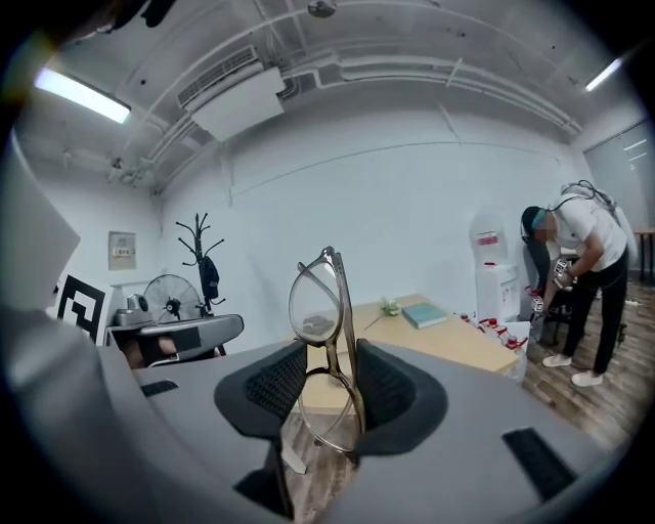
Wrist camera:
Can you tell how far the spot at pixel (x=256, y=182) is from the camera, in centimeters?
165.9 cm.
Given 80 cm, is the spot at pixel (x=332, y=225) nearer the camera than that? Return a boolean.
False
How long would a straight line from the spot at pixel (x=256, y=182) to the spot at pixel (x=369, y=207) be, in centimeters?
It comes to 137.6 cm.
